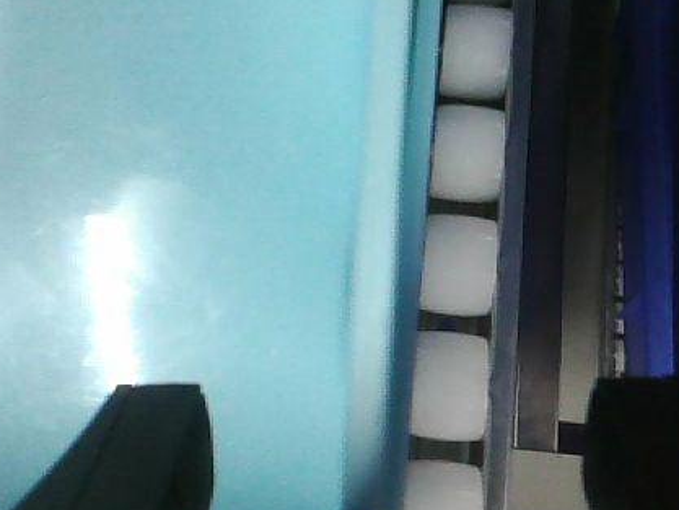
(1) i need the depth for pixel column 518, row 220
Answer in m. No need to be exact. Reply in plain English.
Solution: Relative to the camera, pixel column 518, row 220 sits at a depth of 0.23 m.
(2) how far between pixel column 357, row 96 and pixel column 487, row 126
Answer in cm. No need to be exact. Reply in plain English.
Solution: distance from pixel column 357, row 96 to pixel column 487, row 126 is roughly 5 cm
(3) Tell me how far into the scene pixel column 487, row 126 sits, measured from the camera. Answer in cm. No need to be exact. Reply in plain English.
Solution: The estimated depth of pixel column 487, row 126 from the camera is 24 cm.
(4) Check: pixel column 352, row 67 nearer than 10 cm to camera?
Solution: no
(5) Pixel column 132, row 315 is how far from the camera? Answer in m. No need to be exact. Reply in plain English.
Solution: Looking through the camera, pixel column 132, row 315 is about 0.21 m away.
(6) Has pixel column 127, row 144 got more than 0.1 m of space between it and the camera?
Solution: yes
